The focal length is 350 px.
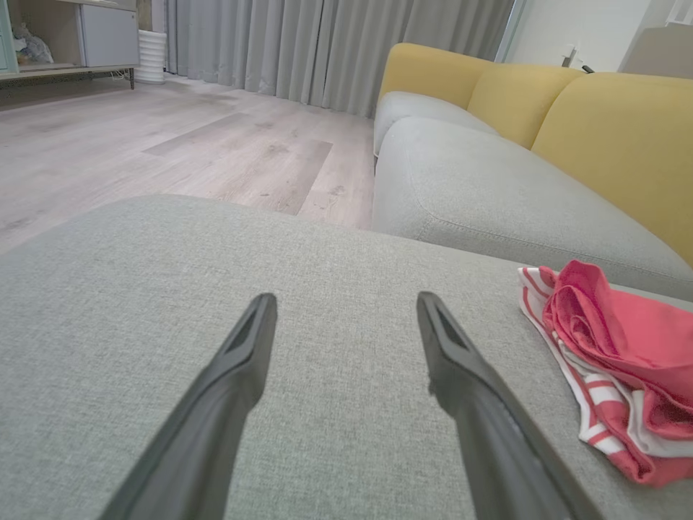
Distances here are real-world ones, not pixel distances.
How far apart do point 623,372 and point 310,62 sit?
3.643 m

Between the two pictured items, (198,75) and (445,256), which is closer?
(445,256)

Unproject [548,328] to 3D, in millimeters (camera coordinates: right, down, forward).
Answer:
(144, 48, 247)

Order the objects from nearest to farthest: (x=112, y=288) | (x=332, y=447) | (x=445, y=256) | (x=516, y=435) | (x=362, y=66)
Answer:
(x=516, y=435), (x=332, y=447), (x=112, y=288), (x=445, y=256), (x=362, y=66)

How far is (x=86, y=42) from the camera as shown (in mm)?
1929

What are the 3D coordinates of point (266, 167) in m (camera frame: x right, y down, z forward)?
(-0.365, -0.421, 1.612)

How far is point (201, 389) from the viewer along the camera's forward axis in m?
0.070

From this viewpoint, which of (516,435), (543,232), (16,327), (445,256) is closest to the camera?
(516,435)

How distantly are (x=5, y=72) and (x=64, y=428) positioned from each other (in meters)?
2.168

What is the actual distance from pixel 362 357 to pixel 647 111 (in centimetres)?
113.6

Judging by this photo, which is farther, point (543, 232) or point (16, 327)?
point (543, 232)

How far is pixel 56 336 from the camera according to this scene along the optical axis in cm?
18.4

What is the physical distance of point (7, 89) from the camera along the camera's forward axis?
6.171ft

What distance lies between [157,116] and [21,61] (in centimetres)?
67.1

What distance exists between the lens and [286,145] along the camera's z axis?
1.985 meters

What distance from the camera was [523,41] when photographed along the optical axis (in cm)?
258.1

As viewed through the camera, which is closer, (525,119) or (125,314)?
(125,314)

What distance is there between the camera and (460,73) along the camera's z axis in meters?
2.485

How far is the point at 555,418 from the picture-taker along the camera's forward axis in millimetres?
190

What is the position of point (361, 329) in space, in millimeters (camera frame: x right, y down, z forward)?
(9, 45, 225)

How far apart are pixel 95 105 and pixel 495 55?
3118 millimetres

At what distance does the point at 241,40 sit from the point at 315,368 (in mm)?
3782

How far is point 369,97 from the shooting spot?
3.380m
